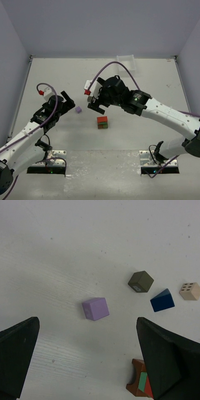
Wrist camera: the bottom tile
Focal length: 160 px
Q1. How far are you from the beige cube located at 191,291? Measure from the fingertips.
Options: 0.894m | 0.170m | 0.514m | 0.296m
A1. 0.296m

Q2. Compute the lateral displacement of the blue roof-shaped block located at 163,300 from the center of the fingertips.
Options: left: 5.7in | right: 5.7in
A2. right: 5.7in

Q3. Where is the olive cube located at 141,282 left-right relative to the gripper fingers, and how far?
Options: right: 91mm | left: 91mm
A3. right: 91mm

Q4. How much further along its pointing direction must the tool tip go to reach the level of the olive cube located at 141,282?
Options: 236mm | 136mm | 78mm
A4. 136mm

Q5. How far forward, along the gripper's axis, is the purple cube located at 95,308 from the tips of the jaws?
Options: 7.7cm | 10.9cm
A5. 7.7cm

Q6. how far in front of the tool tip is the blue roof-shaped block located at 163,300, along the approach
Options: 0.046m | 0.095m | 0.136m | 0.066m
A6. 0.136m

